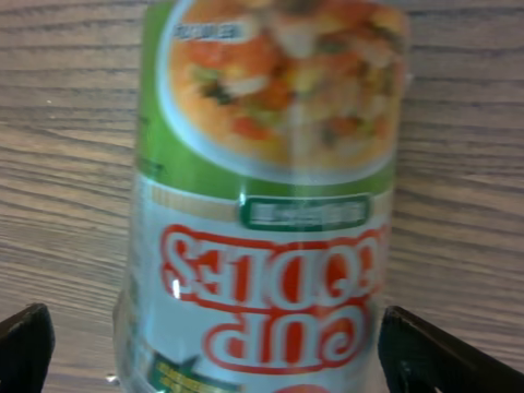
tool tip to the instant noodle cup at (274, 74), in tool frame
Measure in meters. A rough figure will do. Answer in a sentence.

The three-part move needed to put the fingertips on the instant noodle cup at (274, 74) is 0.01 meters right, 0.06 meters up and 0.01 meters forward.

